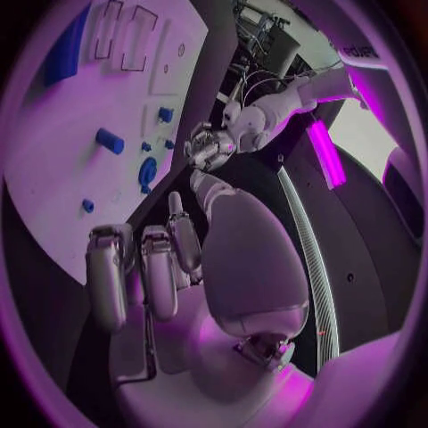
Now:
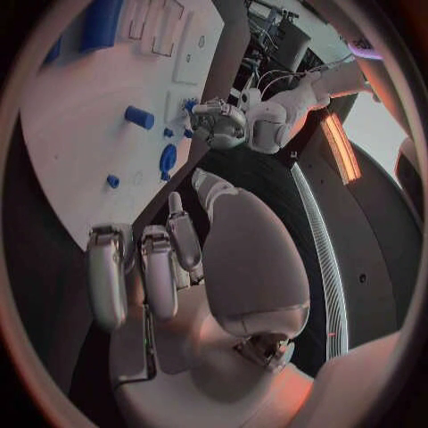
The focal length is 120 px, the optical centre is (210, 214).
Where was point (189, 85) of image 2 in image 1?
[168, 95]
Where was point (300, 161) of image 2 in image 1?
[286, 165]
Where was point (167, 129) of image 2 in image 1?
[145, 143]
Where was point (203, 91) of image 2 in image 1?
[185, 100]
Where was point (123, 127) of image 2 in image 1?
[95, 151]
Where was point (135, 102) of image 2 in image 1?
[106, 124]
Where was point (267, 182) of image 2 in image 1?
[254, 186]
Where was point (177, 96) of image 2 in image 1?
[155, 109]
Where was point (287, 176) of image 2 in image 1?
[274, 180]
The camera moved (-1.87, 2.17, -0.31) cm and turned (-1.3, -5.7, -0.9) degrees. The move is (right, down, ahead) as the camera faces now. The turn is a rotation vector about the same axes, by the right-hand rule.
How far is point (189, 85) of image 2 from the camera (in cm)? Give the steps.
In image 1: (168, 95)
Lens distortion: too large to triangulate
Depth ≈ 20.5 cm
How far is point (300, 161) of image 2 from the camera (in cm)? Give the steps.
In image 1: (286, 165)
Lens distortion: too large to triangulate
Depth ≈ 241.0 cm
